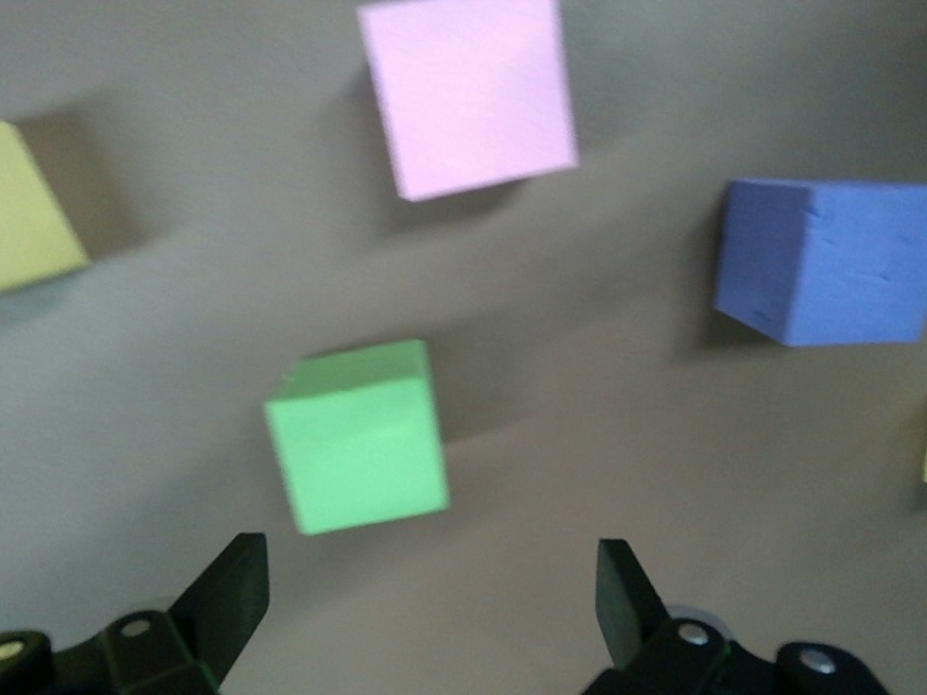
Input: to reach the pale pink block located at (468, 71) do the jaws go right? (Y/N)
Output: Y.
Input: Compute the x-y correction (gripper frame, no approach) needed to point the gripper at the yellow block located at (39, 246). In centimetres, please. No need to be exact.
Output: The in-plane displacement from the gripper axis to the yellow block located at (39, 246) amounts to 16 centimetres left and 10 centimetres up.
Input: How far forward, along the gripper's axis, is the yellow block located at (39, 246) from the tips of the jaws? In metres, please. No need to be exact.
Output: Roughly 0.06 metres ahead of the tips.
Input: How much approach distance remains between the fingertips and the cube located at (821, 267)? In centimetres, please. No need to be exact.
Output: The cube located at (821, 267): 6 centimetres.
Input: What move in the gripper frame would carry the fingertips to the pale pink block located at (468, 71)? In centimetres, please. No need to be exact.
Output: You'd move 1 centimetre right, 15 centimetres up and 3 centimetres forward.
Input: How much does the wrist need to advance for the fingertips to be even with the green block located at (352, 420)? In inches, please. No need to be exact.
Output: Estimated 2 inches.
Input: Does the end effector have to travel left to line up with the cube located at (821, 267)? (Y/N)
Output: N.
